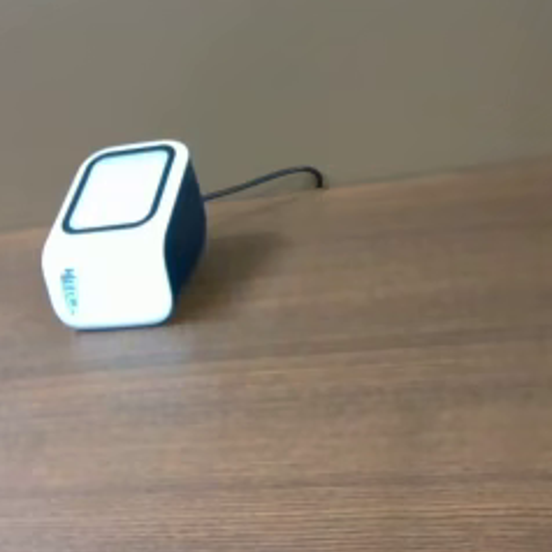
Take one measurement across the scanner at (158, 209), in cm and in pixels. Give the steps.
Physical size: about 11.0 cm
Edges: (107, 149), (201, 259)
Size in the image = sqrt((201 - 107)^2 + (259 - 149)^2) = 145 px
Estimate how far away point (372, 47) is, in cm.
59.1
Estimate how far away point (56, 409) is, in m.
0.443
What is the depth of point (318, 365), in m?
0.429
